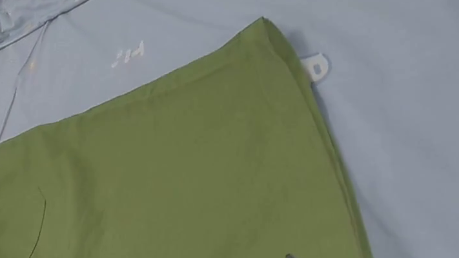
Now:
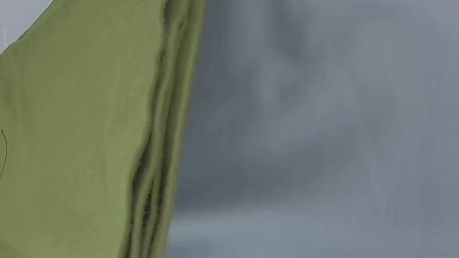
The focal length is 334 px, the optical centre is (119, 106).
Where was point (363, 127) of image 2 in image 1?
out of view
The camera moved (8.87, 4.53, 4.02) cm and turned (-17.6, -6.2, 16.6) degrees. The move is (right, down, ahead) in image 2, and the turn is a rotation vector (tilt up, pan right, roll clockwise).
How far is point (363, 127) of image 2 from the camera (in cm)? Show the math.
Same point in image 1: out of view, so can't triangulate
Depth by eye ≈ 9.7 cm
